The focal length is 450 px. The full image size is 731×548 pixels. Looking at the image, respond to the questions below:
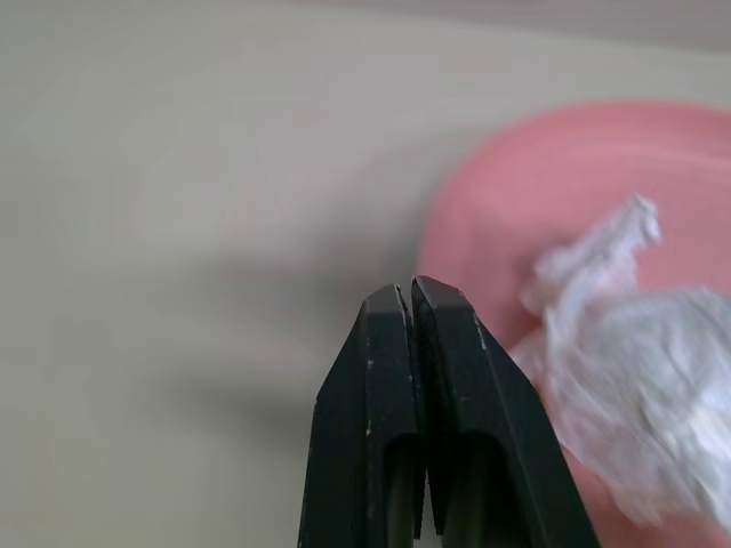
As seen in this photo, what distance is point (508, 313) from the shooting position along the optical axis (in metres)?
0.140

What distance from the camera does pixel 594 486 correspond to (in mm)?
105

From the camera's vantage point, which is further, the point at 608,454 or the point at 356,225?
the point at 356,225

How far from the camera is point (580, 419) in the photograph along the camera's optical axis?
0.106 meters

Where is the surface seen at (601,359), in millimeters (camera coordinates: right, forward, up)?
(59, 110, -21)

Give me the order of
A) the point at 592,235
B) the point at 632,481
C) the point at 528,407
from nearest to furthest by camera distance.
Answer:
1. the point at 528,407
2. the point at 632,481
3. the point at 592,235

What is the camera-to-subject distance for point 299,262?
0.595 ft

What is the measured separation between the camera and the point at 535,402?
0.206 feet

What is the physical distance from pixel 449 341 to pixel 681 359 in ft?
0.237

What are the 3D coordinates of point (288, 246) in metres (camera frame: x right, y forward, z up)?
(-0.030, 0.186, 0.012)

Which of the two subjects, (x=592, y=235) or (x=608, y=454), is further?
(x=592, y=235)

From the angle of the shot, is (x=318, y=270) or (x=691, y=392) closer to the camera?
(x=691, y=392)

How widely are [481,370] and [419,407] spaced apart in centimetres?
1.1

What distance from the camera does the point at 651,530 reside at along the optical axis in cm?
9.9

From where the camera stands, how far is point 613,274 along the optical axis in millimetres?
132

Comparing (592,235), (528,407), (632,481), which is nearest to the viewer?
(528,407)

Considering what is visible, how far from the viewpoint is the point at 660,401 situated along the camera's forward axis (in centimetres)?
10.0

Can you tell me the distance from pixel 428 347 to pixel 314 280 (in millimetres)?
108

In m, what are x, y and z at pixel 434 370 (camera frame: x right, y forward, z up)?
(0.011, 0.068, -0.015)

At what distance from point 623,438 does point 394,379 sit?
71 millimetres

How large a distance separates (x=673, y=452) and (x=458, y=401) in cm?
6.9

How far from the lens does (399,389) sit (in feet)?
0.203
